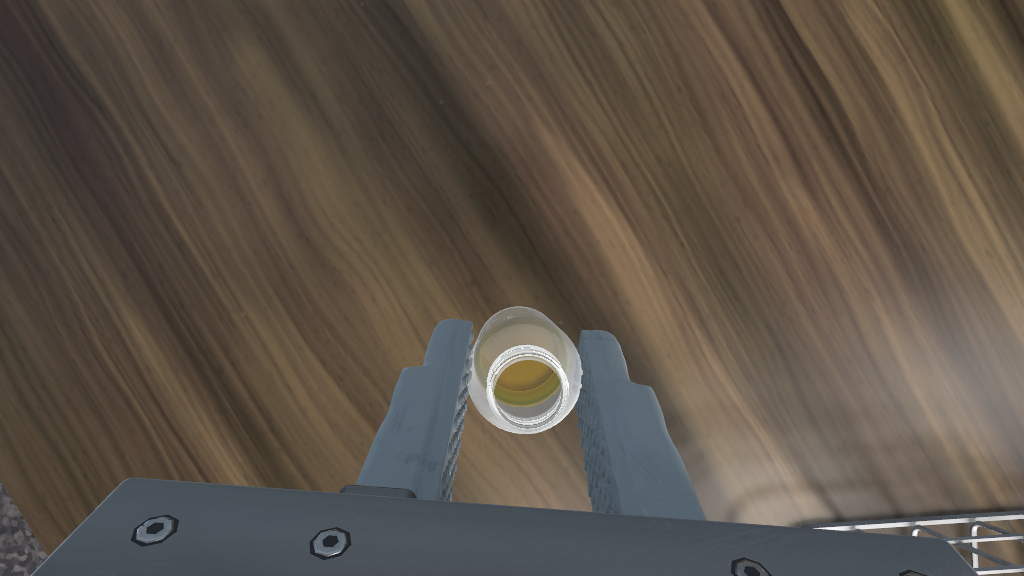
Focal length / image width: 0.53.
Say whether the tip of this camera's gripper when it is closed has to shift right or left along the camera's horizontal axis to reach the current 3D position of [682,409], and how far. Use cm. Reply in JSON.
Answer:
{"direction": "right", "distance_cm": 7.7}

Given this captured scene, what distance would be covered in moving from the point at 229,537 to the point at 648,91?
247 millimetres

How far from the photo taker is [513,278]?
259 millimetres

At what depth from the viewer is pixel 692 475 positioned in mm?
261

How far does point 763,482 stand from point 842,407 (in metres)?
0.051

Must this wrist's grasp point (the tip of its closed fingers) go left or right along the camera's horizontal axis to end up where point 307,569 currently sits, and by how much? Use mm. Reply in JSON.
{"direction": "left", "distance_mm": 27}

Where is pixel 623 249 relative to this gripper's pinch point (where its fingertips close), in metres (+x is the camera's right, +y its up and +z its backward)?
(0.049, 0.038, -0.096)

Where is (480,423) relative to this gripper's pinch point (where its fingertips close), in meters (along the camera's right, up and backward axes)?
(-0.018, -0.044, -0.097)

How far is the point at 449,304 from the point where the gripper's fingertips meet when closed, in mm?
102

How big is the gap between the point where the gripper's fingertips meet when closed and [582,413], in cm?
3.0

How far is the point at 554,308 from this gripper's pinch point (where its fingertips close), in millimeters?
98

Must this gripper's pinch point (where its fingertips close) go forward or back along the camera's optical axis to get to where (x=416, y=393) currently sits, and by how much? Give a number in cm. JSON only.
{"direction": "back", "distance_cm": 4.3}

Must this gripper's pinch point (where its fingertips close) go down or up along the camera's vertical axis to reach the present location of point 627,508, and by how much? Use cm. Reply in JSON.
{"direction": "down", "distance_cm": 1.8}

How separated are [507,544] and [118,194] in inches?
10.67

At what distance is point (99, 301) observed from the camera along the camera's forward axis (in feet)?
0.841

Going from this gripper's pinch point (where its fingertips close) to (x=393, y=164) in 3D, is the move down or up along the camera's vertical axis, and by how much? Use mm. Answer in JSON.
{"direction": "up", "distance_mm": 77}

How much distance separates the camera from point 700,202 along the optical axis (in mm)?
259

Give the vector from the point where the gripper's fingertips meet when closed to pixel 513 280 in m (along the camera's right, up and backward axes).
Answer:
(-0.003, 0.023, -0.096)

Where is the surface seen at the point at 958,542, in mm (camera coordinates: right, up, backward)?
(186, -106, -232)

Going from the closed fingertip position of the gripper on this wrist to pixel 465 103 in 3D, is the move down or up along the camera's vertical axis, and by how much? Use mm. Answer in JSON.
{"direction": "up", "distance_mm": 105}
